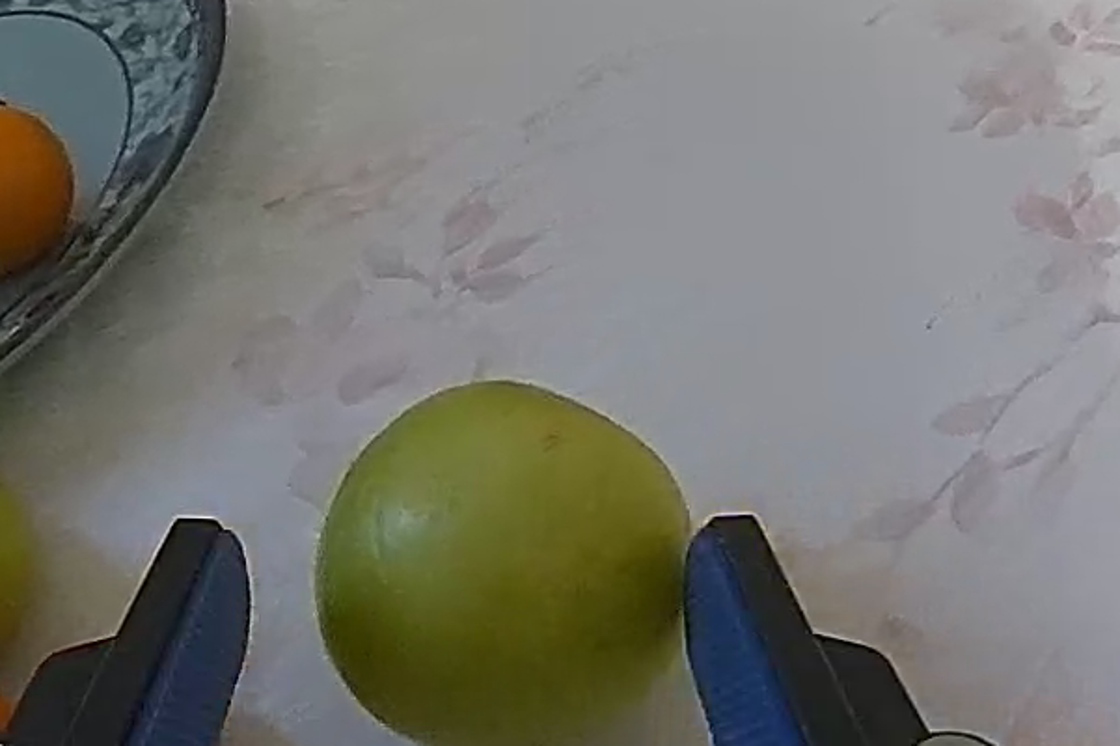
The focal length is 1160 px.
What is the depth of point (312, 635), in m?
0.159
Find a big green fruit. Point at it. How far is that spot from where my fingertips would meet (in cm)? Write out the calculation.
Where the fingertips would meet: at (477, 577), depth ≈ 12.9 cm
Big green fruit: at (505, 543), depth ≈ 11.5 cm
Forward = object depth - fingertip depth = 11.5 - 12.9 = -1.4 cm
Right of the fingertips ≈ 0.3 cm
Down from the fingertips ≈ -0.8 cm
Distance = √(forward² + right² + down²) = √((-1.4)² + 0.3² + (-0.8)²) = 1.6 cm
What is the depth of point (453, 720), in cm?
11.6
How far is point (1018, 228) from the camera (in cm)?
17.5
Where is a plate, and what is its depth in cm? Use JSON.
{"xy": [81, 21], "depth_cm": 26.5}
